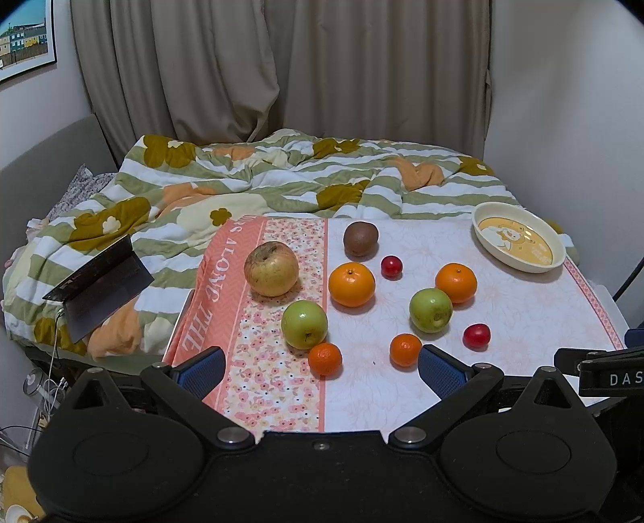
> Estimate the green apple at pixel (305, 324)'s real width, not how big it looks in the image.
51mm
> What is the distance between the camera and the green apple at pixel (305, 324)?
317mm
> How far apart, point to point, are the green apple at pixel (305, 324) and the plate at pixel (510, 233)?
445mm
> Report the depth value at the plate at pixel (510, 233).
496mm
